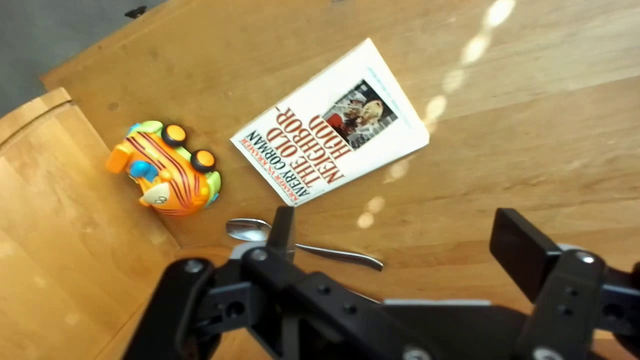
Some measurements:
### Of the white paperback book at x=345, y=125 or the toy car at x=176, y=178, which would a left-moving sweep hit last? Format: JSON
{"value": "the toy car"}

### Which half of the frame is the worse place to drop a tool that must not touch the toy car at x=176, y=178, right or left? Format: JSON
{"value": "left"}

